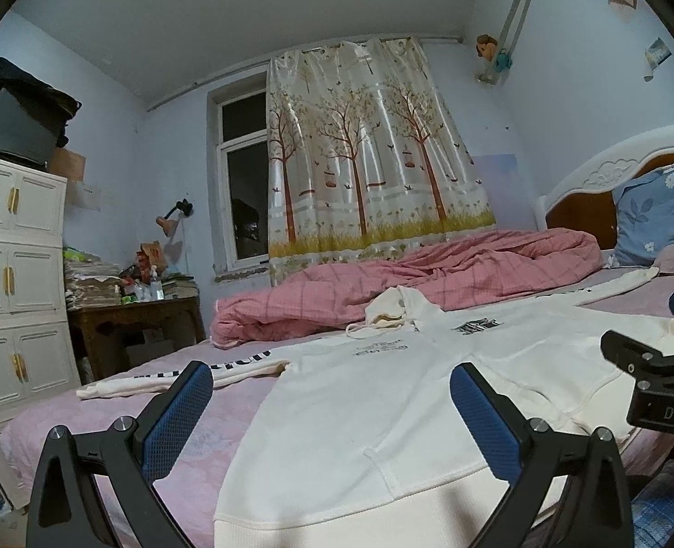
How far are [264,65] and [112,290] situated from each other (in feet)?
6.49

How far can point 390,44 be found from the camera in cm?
162.0

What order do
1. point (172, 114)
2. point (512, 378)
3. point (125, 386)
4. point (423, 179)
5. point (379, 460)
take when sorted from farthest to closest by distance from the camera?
point (172, 114)
point (423, 179)
point (125, 386)
point (512, 378)
point (379, 460)

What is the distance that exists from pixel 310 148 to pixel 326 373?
1432mm

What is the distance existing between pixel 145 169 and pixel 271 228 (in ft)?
4.37

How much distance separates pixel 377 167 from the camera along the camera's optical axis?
60.62 inches

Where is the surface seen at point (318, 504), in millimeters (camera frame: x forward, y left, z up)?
(146, 12, -161)

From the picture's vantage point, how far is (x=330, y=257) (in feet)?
5.12

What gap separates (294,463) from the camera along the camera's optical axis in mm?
201

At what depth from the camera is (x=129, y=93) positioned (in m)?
1.56

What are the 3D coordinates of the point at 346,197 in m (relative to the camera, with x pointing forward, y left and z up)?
(1.646, -0.058, 0.461)

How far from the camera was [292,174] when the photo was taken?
155.8 centimetres

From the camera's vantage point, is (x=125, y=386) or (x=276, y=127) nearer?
(x=125, y=386)

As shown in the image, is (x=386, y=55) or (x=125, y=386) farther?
(x=386, y=55)

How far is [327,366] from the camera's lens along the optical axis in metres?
0.51

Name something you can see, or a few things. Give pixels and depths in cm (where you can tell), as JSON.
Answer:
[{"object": "tall white cabinet", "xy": [12, 297]}, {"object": "cluttered wooden worktop", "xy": [135, 310], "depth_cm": 112.9}]

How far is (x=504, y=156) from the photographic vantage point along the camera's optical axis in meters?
1.56

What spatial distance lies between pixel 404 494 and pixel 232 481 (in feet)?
0.45
